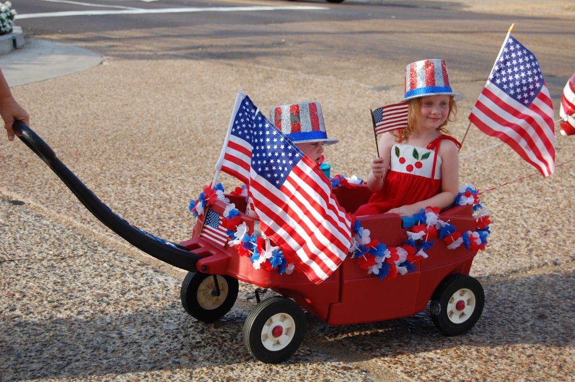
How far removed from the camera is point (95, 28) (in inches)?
517

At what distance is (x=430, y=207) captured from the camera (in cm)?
315

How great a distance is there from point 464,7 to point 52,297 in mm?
19803

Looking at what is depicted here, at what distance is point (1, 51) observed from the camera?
10258 mm

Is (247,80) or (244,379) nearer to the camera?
(244,379)

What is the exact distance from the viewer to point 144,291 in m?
3.53

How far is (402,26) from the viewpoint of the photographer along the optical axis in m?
14.8

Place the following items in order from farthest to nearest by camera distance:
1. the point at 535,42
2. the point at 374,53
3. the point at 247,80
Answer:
1. the point at 535,42
2. the point at 374,53
3. the point at 247,80

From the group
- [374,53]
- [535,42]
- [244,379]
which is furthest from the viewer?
[535,42]

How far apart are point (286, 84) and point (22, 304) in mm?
5634

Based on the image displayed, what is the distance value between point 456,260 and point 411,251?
32cm

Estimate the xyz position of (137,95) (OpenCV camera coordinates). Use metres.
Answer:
(-1.72, -1.09, 7.96)

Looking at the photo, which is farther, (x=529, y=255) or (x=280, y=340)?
(x=529, y=255)

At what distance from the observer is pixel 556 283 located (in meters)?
3.75

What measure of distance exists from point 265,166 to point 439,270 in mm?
1025

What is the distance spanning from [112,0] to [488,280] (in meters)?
16.6

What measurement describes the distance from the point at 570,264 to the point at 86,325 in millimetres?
2668

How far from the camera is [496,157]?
6.05 meters

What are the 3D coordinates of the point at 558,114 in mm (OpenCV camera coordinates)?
(2917, -825, 7488)

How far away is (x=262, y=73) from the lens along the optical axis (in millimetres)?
9102

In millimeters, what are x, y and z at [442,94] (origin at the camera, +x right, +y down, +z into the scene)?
(732, -456, 3277)

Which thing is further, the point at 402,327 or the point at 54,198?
the point at 54,198

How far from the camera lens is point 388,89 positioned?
330 inches
